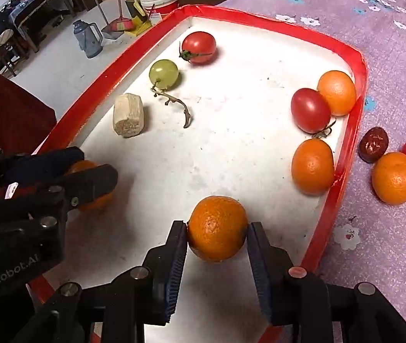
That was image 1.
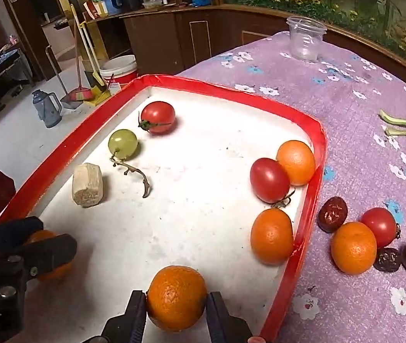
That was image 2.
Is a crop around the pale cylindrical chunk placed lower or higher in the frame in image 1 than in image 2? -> higher
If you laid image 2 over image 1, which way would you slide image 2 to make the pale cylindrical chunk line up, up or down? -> up
